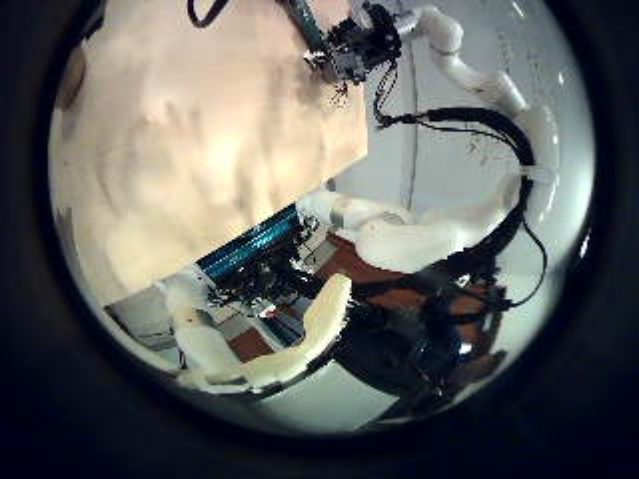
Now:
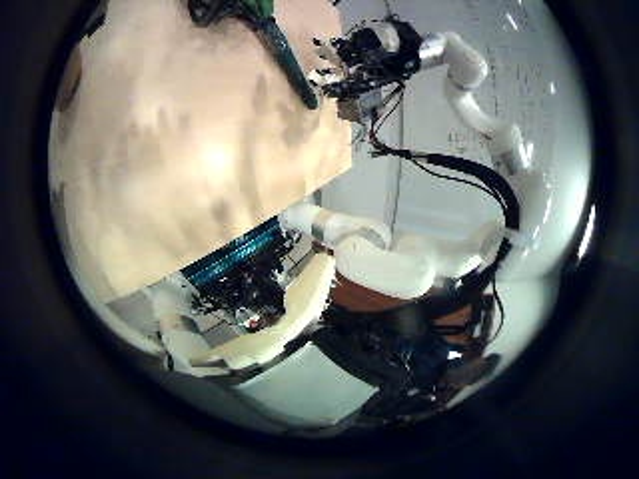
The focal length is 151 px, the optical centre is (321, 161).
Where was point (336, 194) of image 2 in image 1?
[351, 183]
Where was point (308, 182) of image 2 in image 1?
[324, 168]
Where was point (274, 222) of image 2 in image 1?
[291, 210]
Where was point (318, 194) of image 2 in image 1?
[332, 185]
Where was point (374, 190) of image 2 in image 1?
[389, 177]
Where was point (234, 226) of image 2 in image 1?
[250, 216]
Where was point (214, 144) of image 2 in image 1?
[226, 133]
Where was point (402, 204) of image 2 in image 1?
[417, 191]
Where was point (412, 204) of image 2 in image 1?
[427, 191]
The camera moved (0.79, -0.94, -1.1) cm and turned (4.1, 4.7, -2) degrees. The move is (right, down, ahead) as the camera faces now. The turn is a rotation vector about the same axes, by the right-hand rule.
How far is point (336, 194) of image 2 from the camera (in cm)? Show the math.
Same point in image 1: (351, 183)
Lens distortion: small
With the camera's turn undone = (351, 183) rotated by (-4.1, -4.7, 2) degrees = (338, 195)
Parallax in x = 338 - 336 = 2 px, too small to triangulate
Depth by eye ≈ 148.2 cm
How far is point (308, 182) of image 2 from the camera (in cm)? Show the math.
Same point in image 1: (324, 168)
Lens distortion: small
With the camera's turn undone = (324, 168) rotated by (-4.1, -4.7, 2) degrees = (311, 179)
Parallax in x = 311 - 308 = 3 px, too small to triangulate
Depth by eye ≈ 48.8 cm
